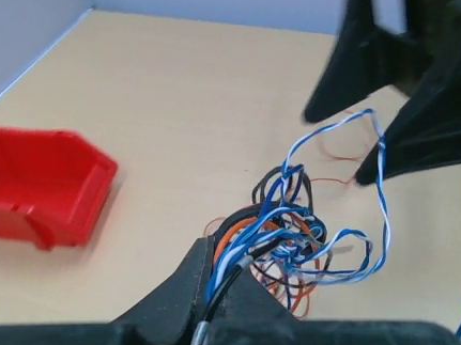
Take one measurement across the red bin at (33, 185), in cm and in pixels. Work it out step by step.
Physical size ≈ 12.7 cm
Edge pixels: (7, 237), (19, 129)
Size in pixels = √((19 − 7)² + (237 − 129)²) = 109 px
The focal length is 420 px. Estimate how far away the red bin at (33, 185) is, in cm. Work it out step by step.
Depth = focal length × physical size / size in pixels = 420 × 12.7 / 109 = 48.9 cm
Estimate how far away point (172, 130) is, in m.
0.594
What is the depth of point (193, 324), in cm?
7.6
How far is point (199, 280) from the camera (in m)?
0.102
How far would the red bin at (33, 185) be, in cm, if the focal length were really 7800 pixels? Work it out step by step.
Depth = focal length × physical size / size in pixels = 7800 × 12.7 / 109 = 908.8 cm
